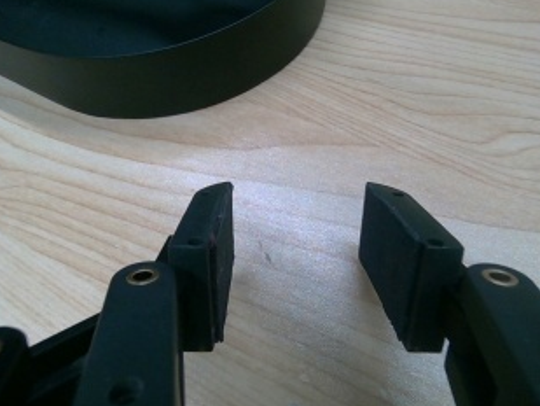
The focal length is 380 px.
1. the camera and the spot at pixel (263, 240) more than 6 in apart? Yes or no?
no
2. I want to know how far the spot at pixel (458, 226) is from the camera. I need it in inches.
4.6
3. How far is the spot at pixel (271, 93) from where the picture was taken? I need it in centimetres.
15.1
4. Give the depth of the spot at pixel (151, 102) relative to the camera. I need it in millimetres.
141
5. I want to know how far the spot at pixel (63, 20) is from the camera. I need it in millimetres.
186
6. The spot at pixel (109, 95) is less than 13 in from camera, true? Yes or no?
yes
